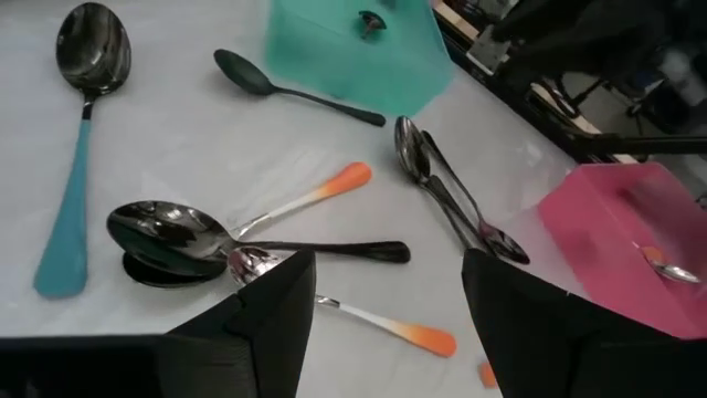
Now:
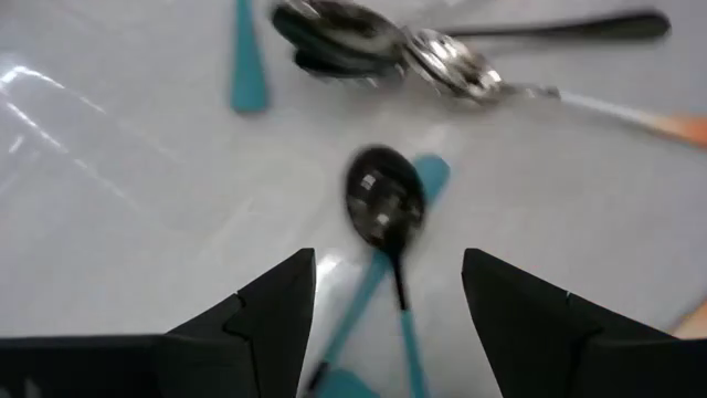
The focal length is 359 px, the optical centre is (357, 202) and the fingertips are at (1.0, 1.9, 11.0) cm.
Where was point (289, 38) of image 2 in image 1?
[121, 242]
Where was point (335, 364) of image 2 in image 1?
out of view
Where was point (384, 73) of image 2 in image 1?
[208, 277]
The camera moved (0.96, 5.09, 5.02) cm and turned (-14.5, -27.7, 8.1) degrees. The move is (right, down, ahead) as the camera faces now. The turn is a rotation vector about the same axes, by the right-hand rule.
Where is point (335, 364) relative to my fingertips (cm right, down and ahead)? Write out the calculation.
Same point in image 1: out of view, so can't triangulate
Depth ~ 12.7 cm
Right of the camera = (x - centre x) * depth / focal length = (335 - 357) * 12.7 / 359 = -0.8 cm
Down from the camera = (y - centre y) * depth / focal length = (364 - 202) * 12.7 / 359 = 5.7 cm
Offset = (right, down, depth) - fingertips = (-0.8, 5.7, 12.7) - (1.0, 1.9, 11.0) = (-1.8, 3.8, 1.7) cm
Is that point where the fingertips would close? no
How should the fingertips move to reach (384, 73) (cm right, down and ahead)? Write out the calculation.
Same point in image 1: (208, 277)
Lens distortion: small
Without the rotation = (208, 277) rotated by (14.5, 27.7, -8.1) degrees = (396, 188)
Parallax in y = 188 - 73 = 115 px
Pixels from centre = 188 - 202 = -14 px
Depth = (focal length * move down - pixels from centre * move ahead) / parallax = (359 * 5.09 - (-14) * 5.02) / 115 = (1827.31 - (-70.28)) / 115 = 1897.59 / 115 = 16.5 cm
Right of the camera = (x - centre x) * depth / focal length = (384 - 357) * 16.5 / 359 = 1.2 cm
Down from the camera = (y - centre y) * depth / focal length = (73 - 202) * 16.5 / 359 = -5.9 cm
Offset = (right, down, depth) - fingertips = (1.2, -5.9, 16.5) - (1.0, 1.9, 11.0) = (0.2, -7.8, 5.5) cm
Is that point where the fingertips would close? no
